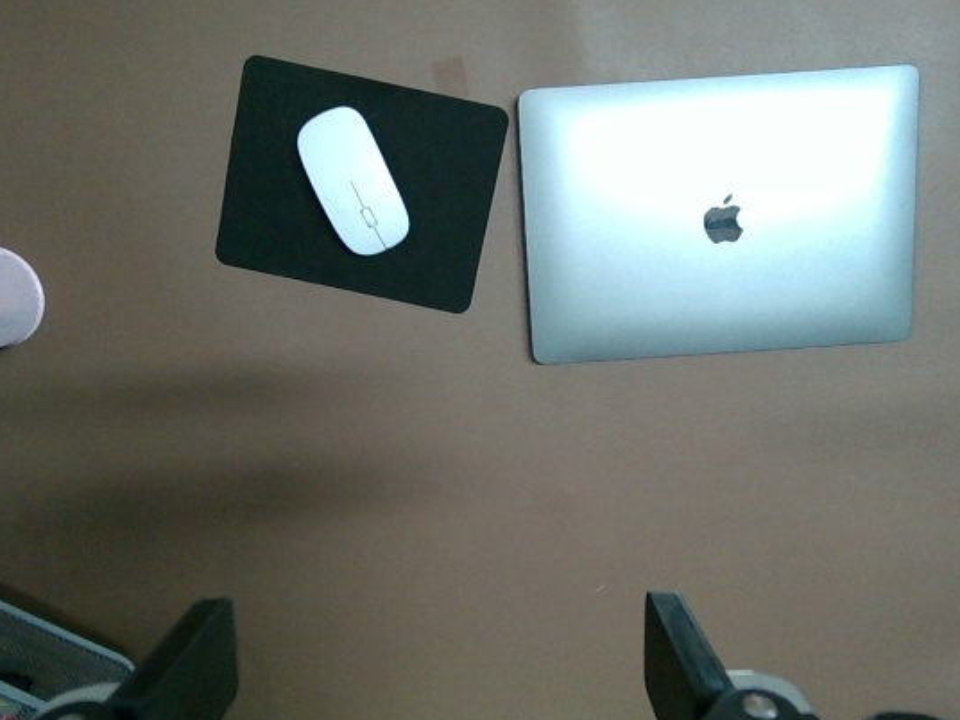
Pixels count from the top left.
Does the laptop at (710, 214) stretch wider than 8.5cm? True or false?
True
